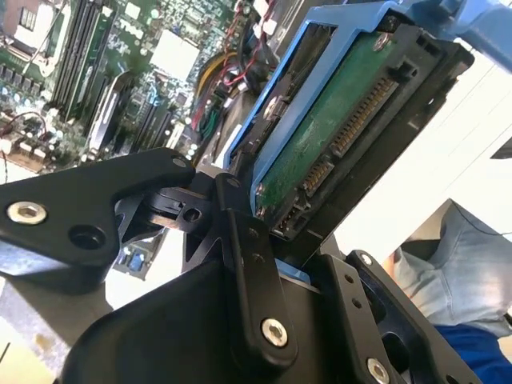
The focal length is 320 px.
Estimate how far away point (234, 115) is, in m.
0.329
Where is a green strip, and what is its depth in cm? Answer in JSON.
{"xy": [353, 80], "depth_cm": 9.6}
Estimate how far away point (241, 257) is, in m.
0.081
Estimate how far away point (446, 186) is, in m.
0.502
